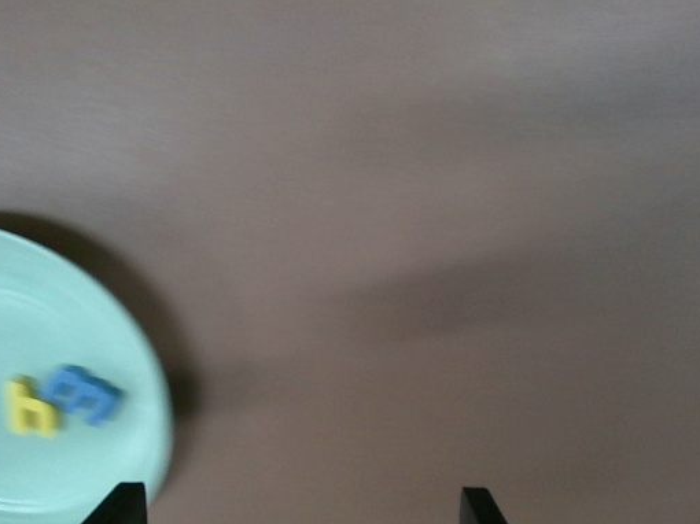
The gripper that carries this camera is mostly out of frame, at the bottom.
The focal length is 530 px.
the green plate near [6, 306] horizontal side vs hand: Left
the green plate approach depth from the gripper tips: 0.123 meters
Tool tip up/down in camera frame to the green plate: Up
